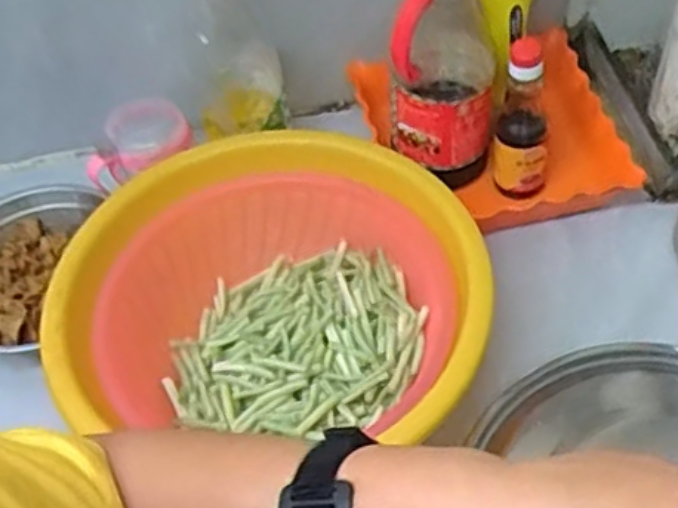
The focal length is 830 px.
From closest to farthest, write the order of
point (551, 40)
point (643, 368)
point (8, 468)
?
point (8, 468) → point (643, 368) → point (551, 40)

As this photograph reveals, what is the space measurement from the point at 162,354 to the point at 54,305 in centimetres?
11.2

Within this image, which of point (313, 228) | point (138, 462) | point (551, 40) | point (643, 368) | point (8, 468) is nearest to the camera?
point (8, 468)

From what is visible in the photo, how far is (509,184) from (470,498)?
0.539 meters

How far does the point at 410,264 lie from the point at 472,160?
14.4 cm

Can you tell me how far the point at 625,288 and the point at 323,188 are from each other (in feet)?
0.994

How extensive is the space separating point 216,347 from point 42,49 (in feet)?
1.343

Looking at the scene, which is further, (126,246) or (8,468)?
(126,246)

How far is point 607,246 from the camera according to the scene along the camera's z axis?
79.9 cm

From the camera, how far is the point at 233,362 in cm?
69.7

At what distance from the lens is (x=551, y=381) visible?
0.696 meters

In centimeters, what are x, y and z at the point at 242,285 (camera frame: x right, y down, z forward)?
(-9.1, 3.0, 78.7)

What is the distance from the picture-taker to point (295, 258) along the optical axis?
0.795 m

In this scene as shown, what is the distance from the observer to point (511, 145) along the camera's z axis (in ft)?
2.633

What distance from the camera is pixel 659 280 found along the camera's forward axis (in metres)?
0.774

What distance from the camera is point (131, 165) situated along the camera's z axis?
2.722ft

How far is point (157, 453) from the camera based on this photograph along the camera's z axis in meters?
0.393

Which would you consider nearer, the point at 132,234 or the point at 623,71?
the point at 132,234

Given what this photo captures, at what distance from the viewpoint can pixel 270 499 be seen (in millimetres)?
363

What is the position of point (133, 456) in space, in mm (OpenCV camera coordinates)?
(-97, 96, 392)

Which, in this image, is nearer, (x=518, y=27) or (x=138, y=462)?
(x=138, y=462)

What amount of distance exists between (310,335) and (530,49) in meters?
0.323

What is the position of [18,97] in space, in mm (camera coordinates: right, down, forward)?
(-353, -172, 953)
